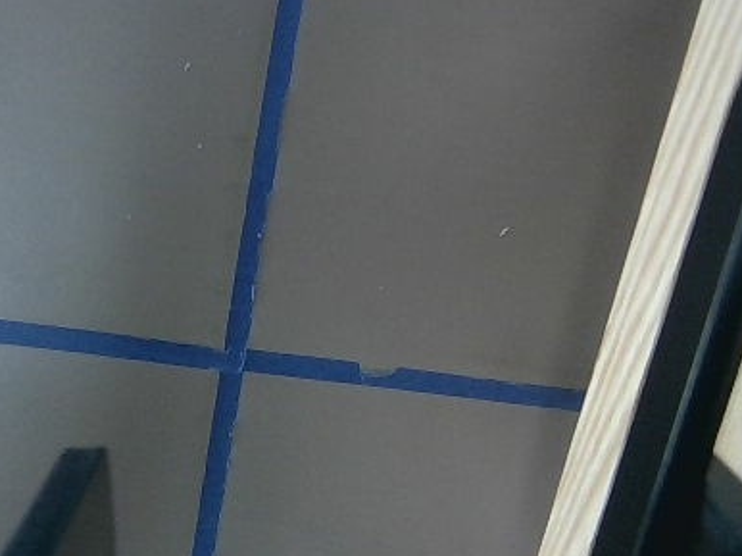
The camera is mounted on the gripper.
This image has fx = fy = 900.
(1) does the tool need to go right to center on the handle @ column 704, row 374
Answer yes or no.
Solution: Yes.
